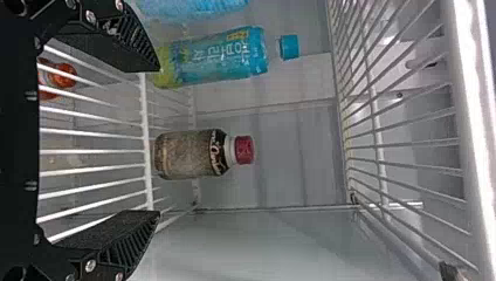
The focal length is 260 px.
Input: Would the red-capped bottle near 191,153 go between two walls 0.03 meters apart?
A. No
B. Yes
Output: A
Input: Whats the length of the red-capped bottle near 191,153
A. 0.132 meters
B. 0.091 meters
Output: A
Input: Depth of the red-capped bottle near 191,153 from the viewer?
A. 1.340 meters
B. 2.726 meters
C. 0.324 meters
D. 0.658 meters
Output: C
